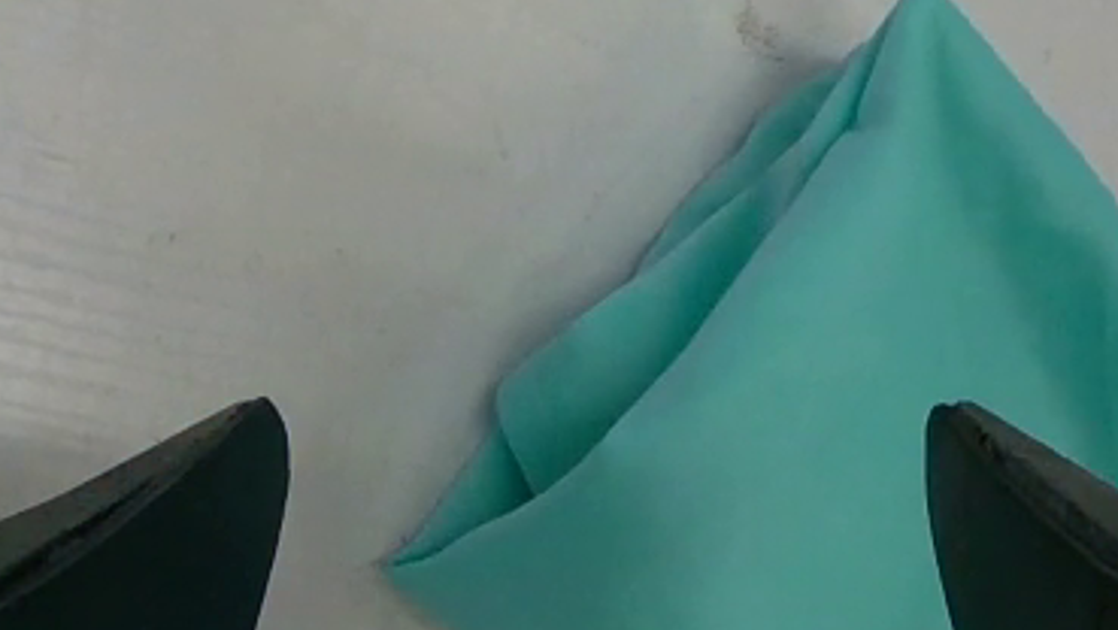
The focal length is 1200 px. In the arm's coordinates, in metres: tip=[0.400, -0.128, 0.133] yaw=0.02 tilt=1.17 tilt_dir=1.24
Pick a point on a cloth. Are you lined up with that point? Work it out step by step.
Cloth: pixel (677, 546)
Going straight down, the gripper lands at: (265, 443)
Gap right in the image ≈ 0.071 m
Gap up in the image ≈ -0.019 m
Image right, in the arm's axes = (cos(yaw), sin(yaw)) = (cos(0.02), sin(0.02)) = (1.000, 0.020)
Image up, in the arm's axes = (-sin(yaw), cos(yaw)) = (-0.020, 1.000)
Move = gap right · image right + gap up · image up = 0.071 · (1.000, 0.020) + (-0.019) · (-0.020, 1.000) = (0.071, -0.018) m
Goal = tip + move = (0.400, -0.128) + (0.071, -0.018) = (0.471, -0.146) m
Distance to move = √(0.071² + (-0.018)²) = 0.073 m
Lined up (within 0.02 m)? 0.073 ≥ 0.02, so no
